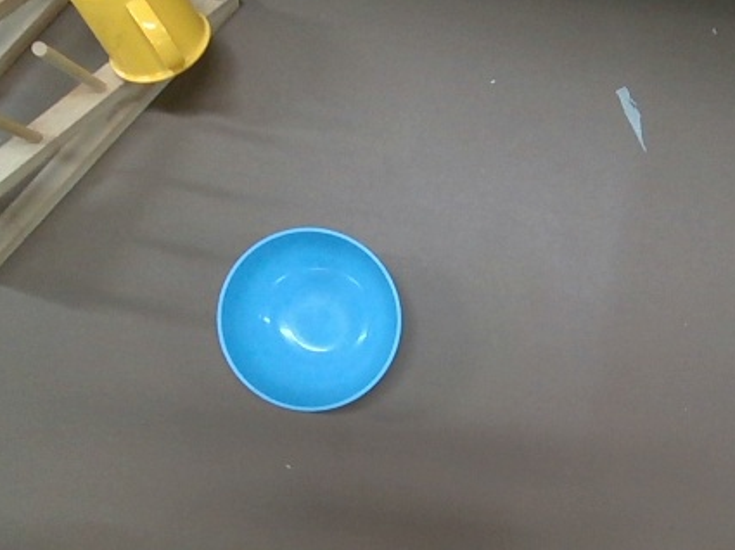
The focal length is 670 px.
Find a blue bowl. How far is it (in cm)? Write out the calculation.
Position in the image: (308, 303)
Opposite edges: (218, 319), (400, 319)
Size in pixels = 400 - 218 = 182 px
Physical size ≈ 13.3 cm
Depth = focal length × physical size / size in pixels = 670 × 13.3 / 182 = 49.0 cm
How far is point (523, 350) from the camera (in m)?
0.547
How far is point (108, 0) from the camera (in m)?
0.418
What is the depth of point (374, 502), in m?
0.551
